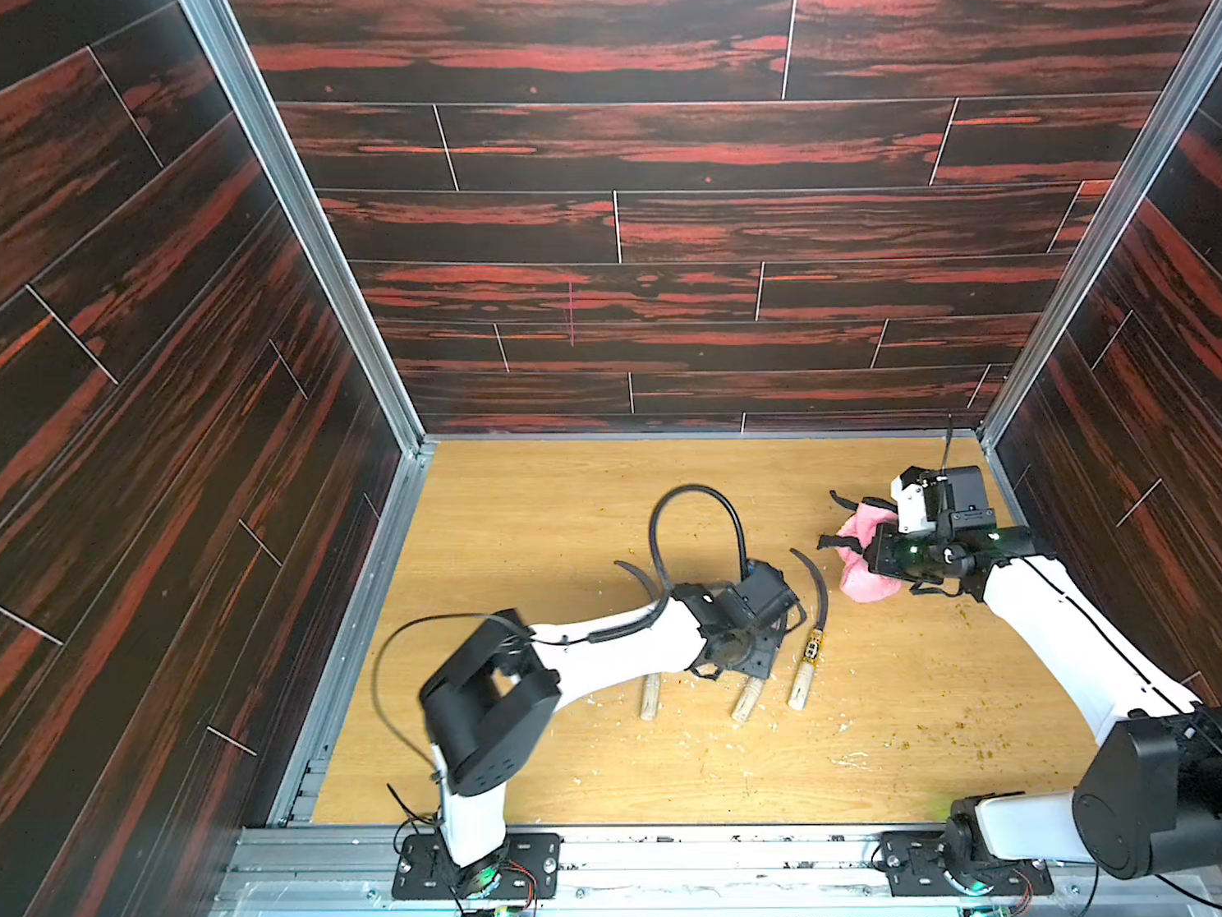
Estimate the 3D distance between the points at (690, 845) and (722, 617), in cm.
36.5
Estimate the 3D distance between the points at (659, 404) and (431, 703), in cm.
78.8
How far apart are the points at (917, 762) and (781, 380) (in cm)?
67.1
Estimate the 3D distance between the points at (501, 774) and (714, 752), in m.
0.426
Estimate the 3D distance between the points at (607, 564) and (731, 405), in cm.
40.4
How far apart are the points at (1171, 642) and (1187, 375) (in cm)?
35.2
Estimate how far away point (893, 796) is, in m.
0.810
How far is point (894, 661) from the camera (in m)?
0.930
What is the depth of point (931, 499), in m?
0.687
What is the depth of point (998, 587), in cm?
57.3
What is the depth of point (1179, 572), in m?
0.789
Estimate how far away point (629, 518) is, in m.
1.101
